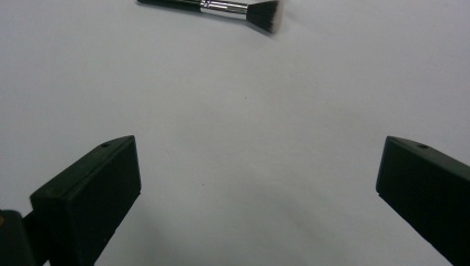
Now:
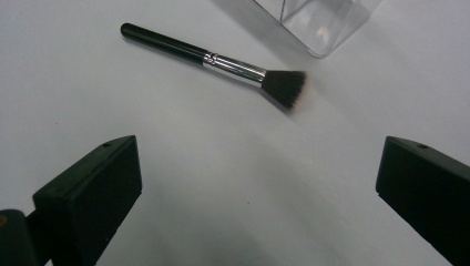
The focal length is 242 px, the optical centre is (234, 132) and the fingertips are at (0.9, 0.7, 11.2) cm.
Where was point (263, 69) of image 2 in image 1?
[245, 4]
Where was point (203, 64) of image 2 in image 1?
[200, 10]
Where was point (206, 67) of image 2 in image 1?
[203, 11]
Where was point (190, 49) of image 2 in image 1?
out of view
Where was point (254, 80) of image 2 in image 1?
[240, 13]
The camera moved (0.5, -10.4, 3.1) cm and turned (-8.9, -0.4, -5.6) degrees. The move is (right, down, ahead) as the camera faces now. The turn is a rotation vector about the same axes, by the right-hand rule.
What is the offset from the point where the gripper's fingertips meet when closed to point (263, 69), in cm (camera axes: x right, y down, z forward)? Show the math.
Same point in image 1: (245, 4)
Lens distortion: small
With the camera's turn undone = (245, 4) rotated by (8.9, 0.4, 5.6) degrees = (264, -47)
Parallax in y = -47 - 69 = -116 px
Pixels from centre = -47 - 132 = -179 px
Depth = (focal length × move down - pixels from centre × move ahead) / parallax = (242 × (-10.4) - (-179) × 3.1) / (-116) = (-2516.8 - (-554.9)) / (-116) = -1961.9 / (-116) = 16.9 cm
Right of the camera = (x - centre x) × depth / focal length = (263 - 234) × 16.9 / 242 = 2.0 cm
Down from the camera = (y - centre y) × depth / focal length = (69 - 132) × 16.9 / 242 = -4.4 cm
From the fingertips = (right, down, depth) - fingertips = (2.0, -4.4, 16.9) - (0.9, 0.7, 11.2) = (1.1, -5.1, 5.7) cm
Between the fingers? no
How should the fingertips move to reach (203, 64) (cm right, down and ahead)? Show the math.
Same point in image 1: (200, 10)
Lens distortion: small
With the camera's turn undone = (200, 10) rotated by (8.9, 0.4, 5.6) degrees = (214, -44)
Parallax in y = -44 - 64 = -108 px
Pixels from centre = -44 - 132 = -176 px
Depth = (focal length × move down - pixels from centre × move ahead) / parallax = (242 × (-10.4) - (-176) × 3.1) / (-108) = (-2516.8 - (-545.6)) / (-108) = -1971.2 / (-108) = 18.3 cm
Right of the camera = (x - centre x) × depth / focal length = (203 - 234) × 18.3 / 242 = -2.3 cm
Down from the camera = (y - centre y) × depth / focal length = (64 - 132) × 18.3 / 242 = -5.1 cm
From the fingertips = (right, down, depth) - fingertips = (-2.3, -5.1, 18.3) - (0.9, 0.7, 11.2) = (-3.2, -5.8, 7.1) cm
Between the fingers? no
